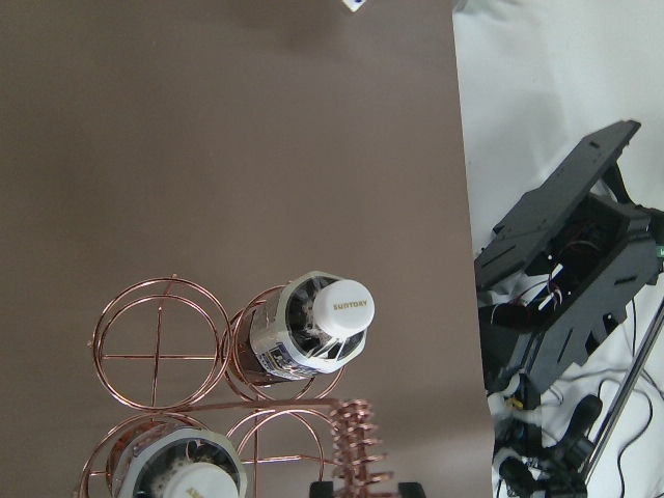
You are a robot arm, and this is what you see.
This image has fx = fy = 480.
Does the spot at (648, 362) fall at a range of less than 200 cm from the camera?
Answer:
Yes
Between the spot at (45, 441) and the spot at (158, 178), what's closest to the camera? Answer in a sentence.
Answer:
Between the spot at (45, 441) and the spot at (158, 178), the lens is nearest to the spot at (45, 441).
distance camera the spot at (573, 85)
Answer in a sentence.
Answer:
From the viewpoint of this photo, the spot at (573, 85) is 89.5 cm away.
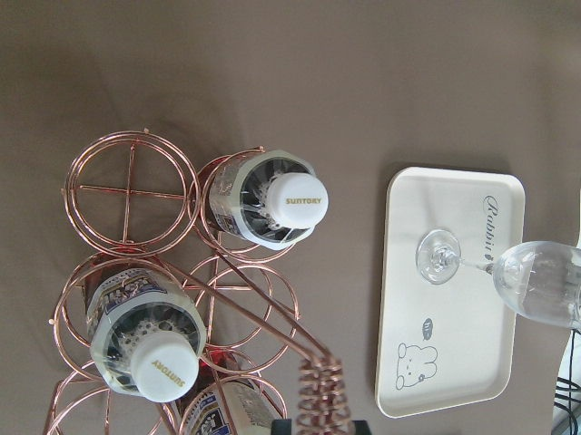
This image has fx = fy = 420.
Does the spot at (379, 244) fall at a range of less than 30 cm from the camera?
Answer:
No
Between the spot at (426, 84) and the spot at (215, 125), what's closest to the camera? Answer in a sentence.
Answer:
Between the spot at (426, 84) and the spot at (215, 125), the lens is nearest to the spot at (215, 125).
distance camera the spot at (499, 144)
Answer in a sentence.
Answer:
From the viewpoint of this photo, the spot at (499, 144) is 56.3 cm away.
